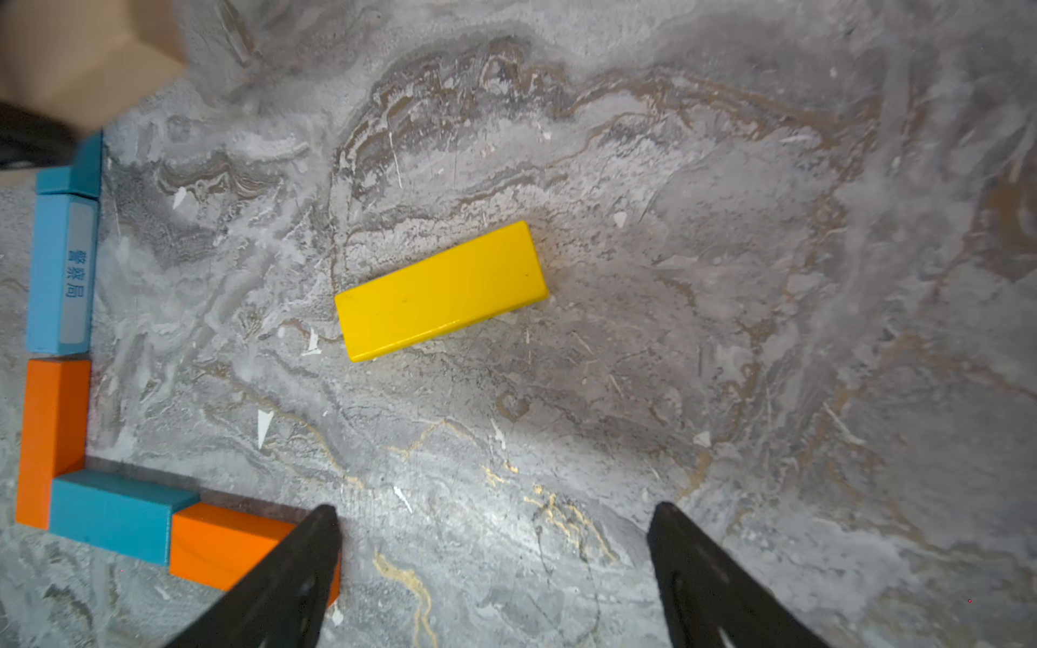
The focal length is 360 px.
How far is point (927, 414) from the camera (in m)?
0.123
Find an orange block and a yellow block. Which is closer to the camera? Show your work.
Orange block: at (221, 543), depth ≈ 17.6 cm
Yellow block: at (480, 279), depth ≈ 14.8 cm
Depths: 14.8 < 17.6
Closer to the camera: yellow block
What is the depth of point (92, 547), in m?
0.216
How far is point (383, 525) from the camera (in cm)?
17.1
